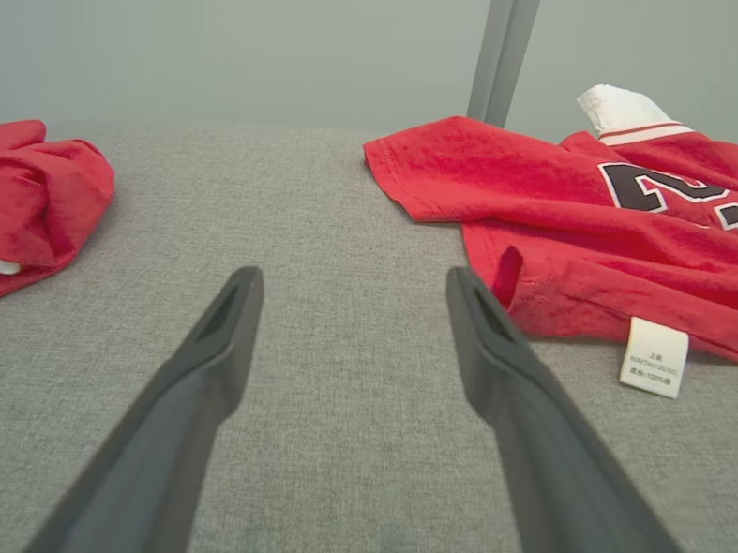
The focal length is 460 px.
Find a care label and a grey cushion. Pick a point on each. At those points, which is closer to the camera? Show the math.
Care label: at (654, 358), depth: about 20.4 cm
Grey cushion: at (322, 457), depth: about 17.6 cm
Compare the depths: 17.6 < 20.4
Closer: grey cushion
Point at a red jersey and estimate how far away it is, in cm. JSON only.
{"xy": [583, 243], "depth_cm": 27.6}
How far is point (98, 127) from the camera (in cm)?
42.8
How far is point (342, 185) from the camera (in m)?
0.333
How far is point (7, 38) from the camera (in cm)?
67.9
